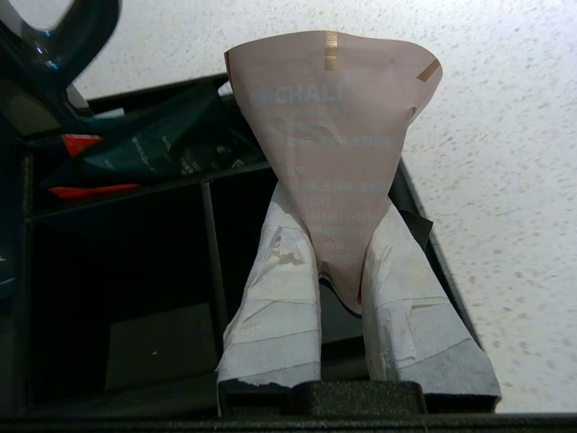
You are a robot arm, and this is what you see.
Question: distance from camera to the black compartment box located at (124, 240)?
(A) 7.1 in (B) 2.5 in (C) 4.2 in (D) 12.0 in
Answer: A

Question: distance from camera to the point at (239, 30)?
(A) 19.3 in (B) 13.0 in
Answer: B

Question: distance from camera to the point at (503, 124)?
(A) 4.9 in (B) 37.9 in (C) 9.7 in (D) 19.2 in
Answer: C

Question: distance from camera to the point at (140, 74)?
(A) 26.8 in (B) 12.5 in (C) 5.9 in (D) 57.1 in
Answer: B

Question: distance from camera to the point at (50, 115)?
(A) 5.0 in (B) 7.3 in (C) 10.4 in (D) 3.5 in
Answer: B

Question: distance from camera to the point at (514, 22)?
(A) 6.6 in (B) 21.1 in (C) 3.7 in (D) 11.8 in
Answer: D

Question: What's the distance from my viewpoint to the point at (544, 75)?
(A) 6.6 in (B) 10.5 in
Answer: B

Question: How much distance separates the camera from the point at (451, 220)?
(A) 15.2 in (B) 8.5 in
Answer: B

